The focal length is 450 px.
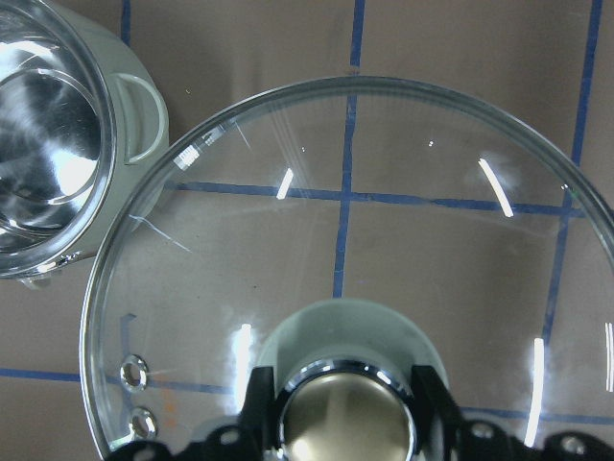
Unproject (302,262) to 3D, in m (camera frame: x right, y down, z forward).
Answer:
(-0.007, 0.035, 0.487)

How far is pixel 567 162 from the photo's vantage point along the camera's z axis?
18.3cm

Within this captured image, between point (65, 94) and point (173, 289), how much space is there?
0.220m

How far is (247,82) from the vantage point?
468 millimetres

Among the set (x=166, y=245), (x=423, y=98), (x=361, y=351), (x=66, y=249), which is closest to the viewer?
(x=361, y=351)

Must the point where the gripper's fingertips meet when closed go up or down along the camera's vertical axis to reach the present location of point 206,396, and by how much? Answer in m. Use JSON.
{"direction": "down", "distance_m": 0.115}

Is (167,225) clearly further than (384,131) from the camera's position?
No

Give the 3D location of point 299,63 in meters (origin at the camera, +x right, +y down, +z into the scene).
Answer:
(-0.010, -0.172, 0.462)

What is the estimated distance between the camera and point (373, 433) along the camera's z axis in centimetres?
13.0

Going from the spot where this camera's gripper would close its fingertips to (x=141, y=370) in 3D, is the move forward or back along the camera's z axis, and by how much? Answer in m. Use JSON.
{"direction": "forward", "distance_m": 0.064}

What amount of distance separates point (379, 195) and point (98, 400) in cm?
33.8

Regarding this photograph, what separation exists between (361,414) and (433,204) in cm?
36.6

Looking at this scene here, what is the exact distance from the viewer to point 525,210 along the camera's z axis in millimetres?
465

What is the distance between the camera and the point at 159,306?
0.467m

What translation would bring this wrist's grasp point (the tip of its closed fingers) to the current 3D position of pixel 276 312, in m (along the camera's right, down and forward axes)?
(-0.047, 0.033, 0.331)

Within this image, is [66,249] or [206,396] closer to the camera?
[66,249]

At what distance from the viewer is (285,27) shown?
457 millimetres

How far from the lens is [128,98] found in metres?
0.369

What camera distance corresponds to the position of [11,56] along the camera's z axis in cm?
42.5

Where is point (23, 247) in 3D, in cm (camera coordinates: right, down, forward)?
(-26.1, 1.5, 40.6)

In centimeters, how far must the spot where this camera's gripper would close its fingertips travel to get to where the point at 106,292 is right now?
11.7

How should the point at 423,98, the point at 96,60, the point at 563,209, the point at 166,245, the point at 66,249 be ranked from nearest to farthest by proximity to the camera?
the point at 423,98 < the point at 96,60 < the point at 66,249 < the point at 166,245 < the point at 563,209

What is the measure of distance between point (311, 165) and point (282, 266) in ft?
0.371

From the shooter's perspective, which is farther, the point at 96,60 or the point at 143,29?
the point at 143,29

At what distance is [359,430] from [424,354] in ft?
0.120

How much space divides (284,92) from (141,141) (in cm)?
23.1

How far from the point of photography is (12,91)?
0.437m
